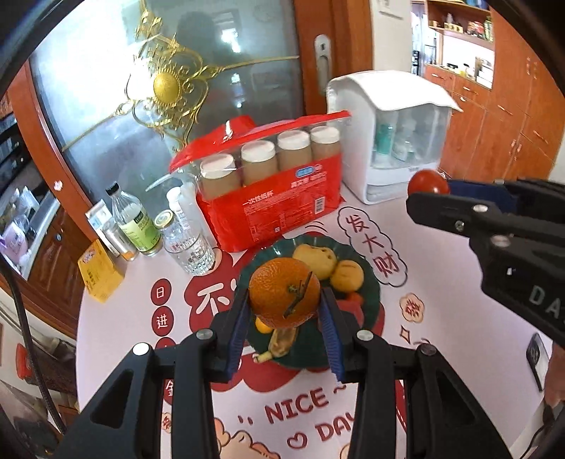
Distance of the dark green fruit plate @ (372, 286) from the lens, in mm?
Depth: 332 millimeters.
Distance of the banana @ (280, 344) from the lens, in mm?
Depth: 278 millimeters.
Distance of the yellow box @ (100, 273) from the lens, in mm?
Depth: 382 millimeters.
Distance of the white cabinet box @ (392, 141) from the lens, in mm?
Depth: 371 millimeters.
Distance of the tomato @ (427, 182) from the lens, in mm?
Depth: 97 millimeters.
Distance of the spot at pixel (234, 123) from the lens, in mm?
Depth: 300 millimeters.
